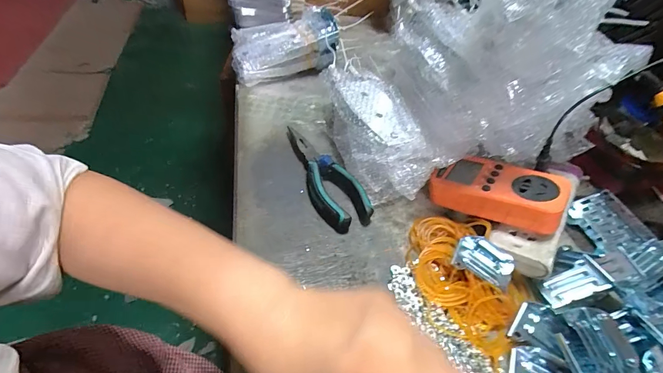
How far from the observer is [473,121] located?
0.35 meters

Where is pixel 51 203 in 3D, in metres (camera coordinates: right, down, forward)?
(-0.193, 0.012, 0.236)

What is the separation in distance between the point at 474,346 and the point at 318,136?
29.0cm

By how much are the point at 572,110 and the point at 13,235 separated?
0.50 m

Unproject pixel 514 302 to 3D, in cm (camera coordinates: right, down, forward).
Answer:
(17.2, 10.9, 32.1)

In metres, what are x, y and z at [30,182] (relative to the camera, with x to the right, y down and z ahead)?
(-0.200, -0.003, 0.227)

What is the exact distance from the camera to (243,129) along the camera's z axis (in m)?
0.43

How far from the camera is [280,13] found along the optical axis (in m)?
0.59

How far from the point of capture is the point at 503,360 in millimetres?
286

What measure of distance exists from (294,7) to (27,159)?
0.48 metres

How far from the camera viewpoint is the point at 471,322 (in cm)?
30.1

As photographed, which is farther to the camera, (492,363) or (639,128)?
(639,128)

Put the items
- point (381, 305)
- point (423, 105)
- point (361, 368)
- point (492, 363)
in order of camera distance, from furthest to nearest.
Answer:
point (423, 105)
point (492, 363)
point (381, 305)
point (361, 368)

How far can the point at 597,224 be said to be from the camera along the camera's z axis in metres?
0.38

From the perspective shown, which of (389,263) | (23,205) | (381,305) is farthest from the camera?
(389,263)

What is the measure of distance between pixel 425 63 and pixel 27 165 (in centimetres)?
35.8

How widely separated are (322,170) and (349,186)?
0.04 meters

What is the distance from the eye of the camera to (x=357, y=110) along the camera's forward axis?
0.39 metres

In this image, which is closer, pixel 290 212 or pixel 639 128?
pixel 290 212

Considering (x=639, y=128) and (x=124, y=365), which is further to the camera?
(x=639, y=128)

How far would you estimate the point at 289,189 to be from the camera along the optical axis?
37.8 cm

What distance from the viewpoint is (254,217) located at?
1.146 ft

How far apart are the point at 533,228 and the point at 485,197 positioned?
0.05 meters
